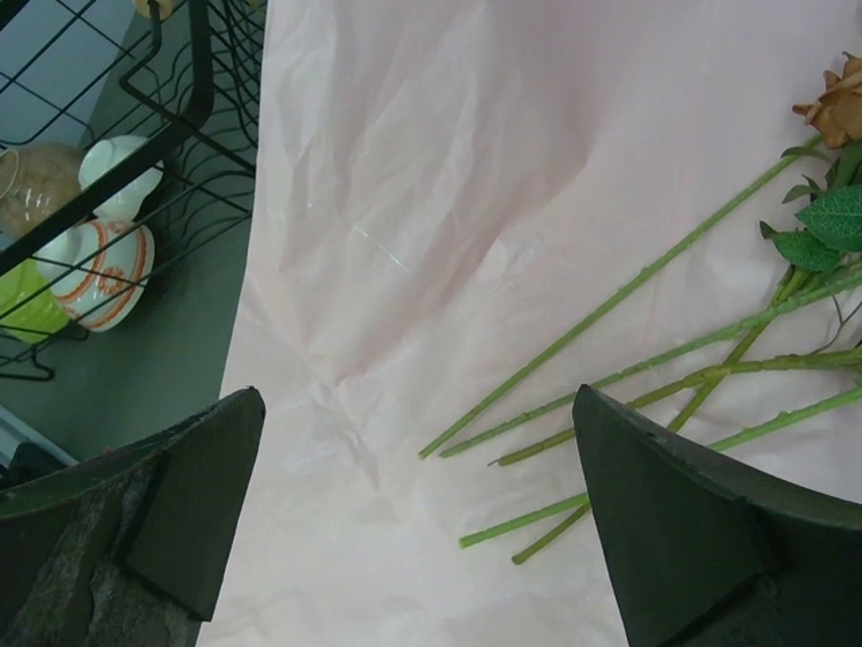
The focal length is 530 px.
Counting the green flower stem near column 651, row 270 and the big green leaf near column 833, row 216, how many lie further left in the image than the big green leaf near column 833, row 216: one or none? One.
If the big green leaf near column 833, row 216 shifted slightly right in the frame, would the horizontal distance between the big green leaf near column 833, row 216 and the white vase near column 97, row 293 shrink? No.
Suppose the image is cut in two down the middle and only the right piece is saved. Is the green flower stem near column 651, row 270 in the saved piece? Yes.
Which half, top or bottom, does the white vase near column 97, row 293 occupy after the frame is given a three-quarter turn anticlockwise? Top.
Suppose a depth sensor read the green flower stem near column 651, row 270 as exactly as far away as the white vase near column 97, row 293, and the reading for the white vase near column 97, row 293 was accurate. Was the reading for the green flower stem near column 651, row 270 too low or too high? Too high.
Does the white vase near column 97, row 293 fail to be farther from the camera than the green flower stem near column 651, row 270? No.
